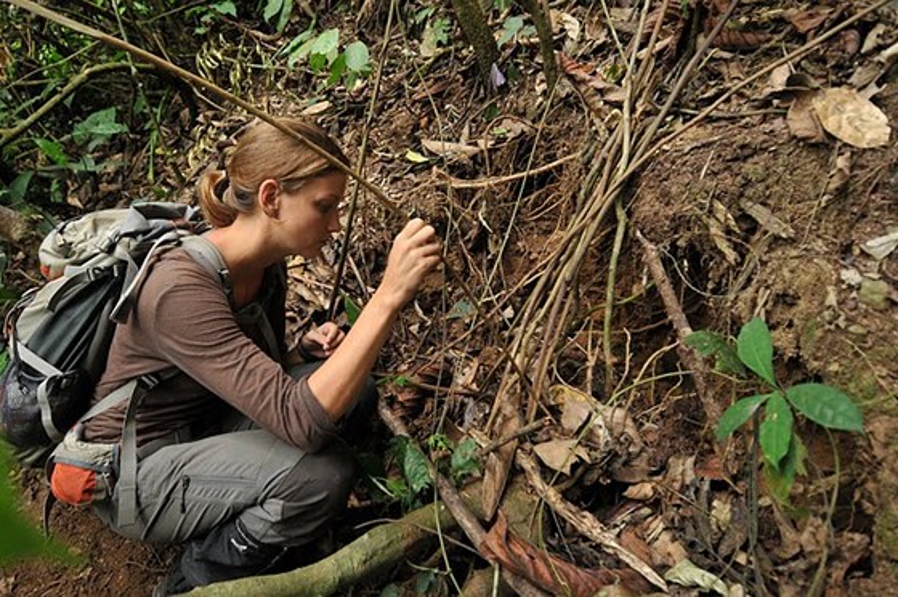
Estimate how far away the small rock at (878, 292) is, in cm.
186.4
